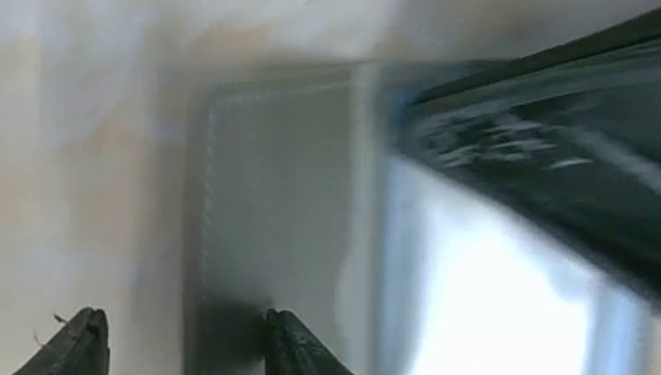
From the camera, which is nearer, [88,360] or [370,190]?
[88,360]

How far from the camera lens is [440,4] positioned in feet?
0.641

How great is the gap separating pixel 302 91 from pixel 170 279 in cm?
5.6

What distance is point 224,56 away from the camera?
0.579ft

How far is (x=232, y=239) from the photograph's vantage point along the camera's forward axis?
0.587ft

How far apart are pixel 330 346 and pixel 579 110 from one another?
0.081 meters

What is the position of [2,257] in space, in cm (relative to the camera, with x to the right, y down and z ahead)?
(-7.5, 1.6, 16.3)

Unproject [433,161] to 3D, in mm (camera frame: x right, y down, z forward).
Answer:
(22, -6, 179)

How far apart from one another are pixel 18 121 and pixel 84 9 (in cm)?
2.9

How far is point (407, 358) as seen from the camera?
20.5 centimetres

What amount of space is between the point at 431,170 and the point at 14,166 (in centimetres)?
9.5

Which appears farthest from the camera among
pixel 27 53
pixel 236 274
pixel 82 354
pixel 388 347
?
pixel 388 347

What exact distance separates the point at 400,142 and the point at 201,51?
1.98 inches

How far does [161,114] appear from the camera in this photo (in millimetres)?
173

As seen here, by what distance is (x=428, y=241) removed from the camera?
20.3cm

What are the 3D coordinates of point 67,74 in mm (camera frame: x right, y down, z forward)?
(-59, -26, 163)

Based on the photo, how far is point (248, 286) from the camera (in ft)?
0.595

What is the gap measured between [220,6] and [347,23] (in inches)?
1.25

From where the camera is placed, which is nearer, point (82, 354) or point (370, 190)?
point (82, 354)

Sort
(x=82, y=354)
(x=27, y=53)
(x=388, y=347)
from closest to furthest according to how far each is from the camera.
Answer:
(x=82, y=354) < (x=27, y=53) < (x=388, y=347)

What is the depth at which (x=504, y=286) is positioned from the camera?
216 mm

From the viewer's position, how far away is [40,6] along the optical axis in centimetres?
15.9

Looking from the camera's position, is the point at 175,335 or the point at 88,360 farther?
the point at 175,335
